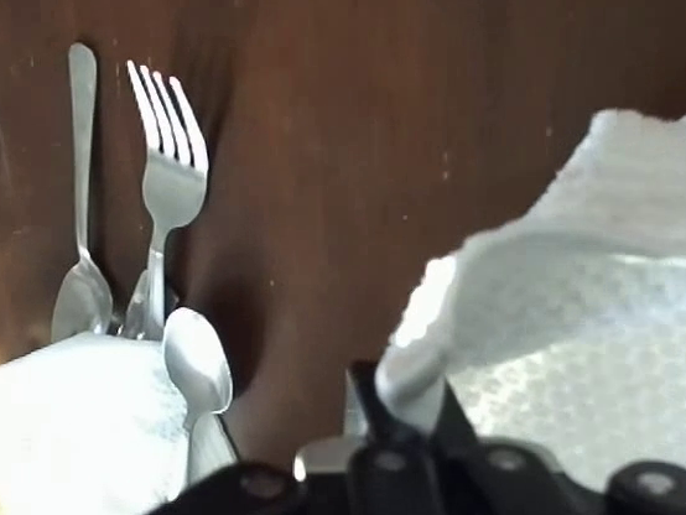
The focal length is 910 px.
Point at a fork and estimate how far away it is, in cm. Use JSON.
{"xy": [176, 145], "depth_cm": 31.5}
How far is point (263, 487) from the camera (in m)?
0.12
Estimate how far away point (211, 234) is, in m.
0.32
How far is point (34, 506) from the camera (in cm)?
45.0
